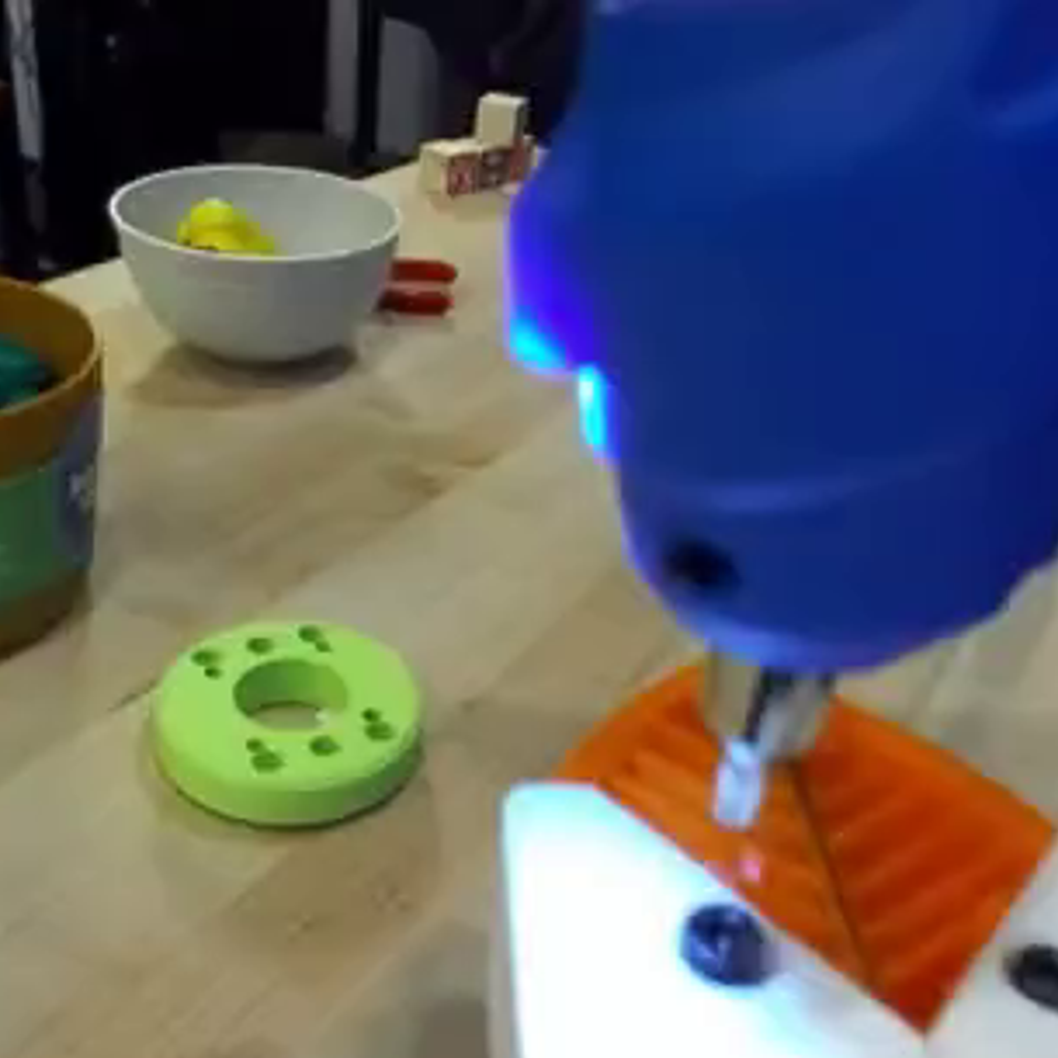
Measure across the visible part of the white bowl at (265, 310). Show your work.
Actual span ≈ 13.0 cm
Opposite edges: (126, 261), (390, 261)
Span in pixels = 390 - 126 = 264 px
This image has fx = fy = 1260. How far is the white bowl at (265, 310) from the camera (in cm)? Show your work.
Depth = focal length × actual span / span in pixels = 1260 × 13.0 / 264 = 62.0 cm
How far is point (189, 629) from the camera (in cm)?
47.6
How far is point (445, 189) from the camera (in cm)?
93.6
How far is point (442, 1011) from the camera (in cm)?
34.6
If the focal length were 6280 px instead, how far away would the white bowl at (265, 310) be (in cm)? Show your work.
Depth = focal length × actual span / span in pixels = 6280 × 13.0 / 264 = 309.2 cm
